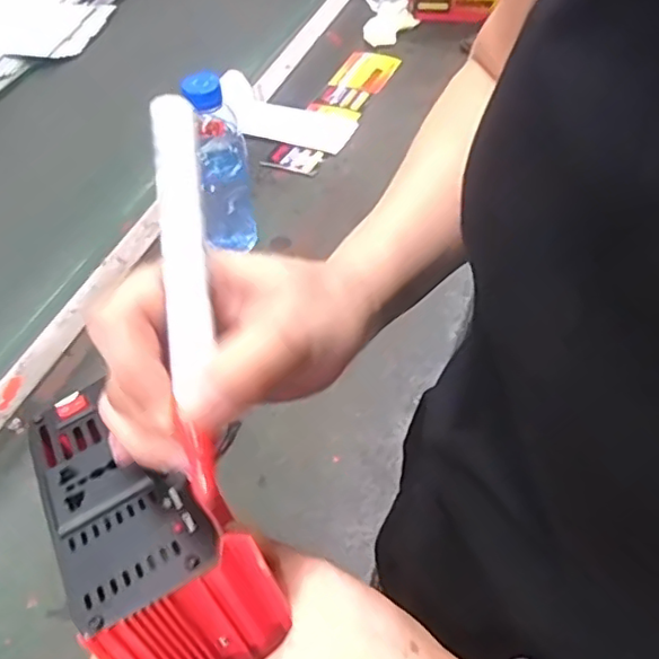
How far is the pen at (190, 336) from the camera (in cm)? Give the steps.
Opposite edges: (171, 94), (204, 509)
Real size parallel to the image plane ≈ 13.7 cm
Apparent size = √((204 − 171)² + (509 − 94)²) = 416 px
Focal length ≈ 650 px
Distance from the camera = focal length × real size / apparent size = 650 × 13.7 / 416 = 21.4 cm
